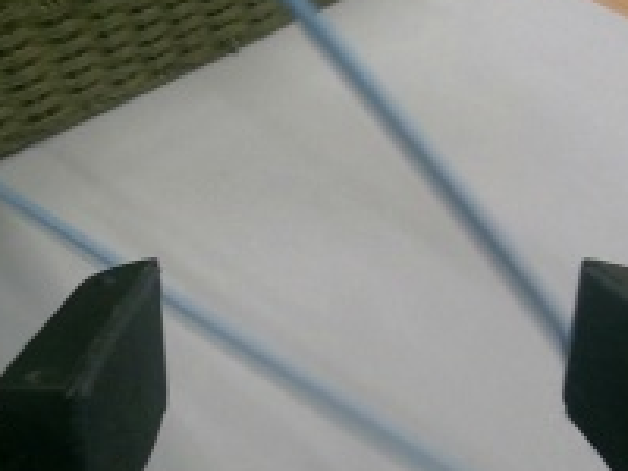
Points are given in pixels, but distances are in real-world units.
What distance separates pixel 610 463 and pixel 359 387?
7.48 inches

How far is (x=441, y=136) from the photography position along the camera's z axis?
37.1 centimetres

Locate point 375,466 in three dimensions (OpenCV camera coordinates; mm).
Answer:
(23, 88, 255)

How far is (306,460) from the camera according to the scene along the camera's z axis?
259 millimetres

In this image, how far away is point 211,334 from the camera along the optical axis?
11.76 inches

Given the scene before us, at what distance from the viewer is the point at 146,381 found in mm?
91

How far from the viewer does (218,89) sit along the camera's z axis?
1.345ft

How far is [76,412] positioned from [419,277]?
0.833 ft

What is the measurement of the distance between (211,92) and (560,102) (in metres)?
0.198

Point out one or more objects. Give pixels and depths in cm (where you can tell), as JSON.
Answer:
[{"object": "sheet", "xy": [617, 158], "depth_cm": 35.2}, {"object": "basket", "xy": [80, 32], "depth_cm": 37.1}, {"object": "hanger", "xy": [378, 114]}]

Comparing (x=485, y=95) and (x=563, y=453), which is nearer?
(x=563, y=453)

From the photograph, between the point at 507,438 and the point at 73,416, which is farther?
the point at 507,438

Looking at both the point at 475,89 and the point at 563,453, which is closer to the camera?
the point at 563,453

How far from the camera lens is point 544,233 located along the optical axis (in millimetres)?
323

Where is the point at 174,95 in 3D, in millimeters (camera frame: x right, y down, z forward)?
(-83, -82, 408)

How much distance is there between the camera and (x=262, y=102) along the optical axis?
1.309ft

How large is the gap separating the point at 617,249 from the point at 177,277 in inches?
8.02

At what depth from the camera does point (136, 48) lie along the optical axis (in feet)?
1.293
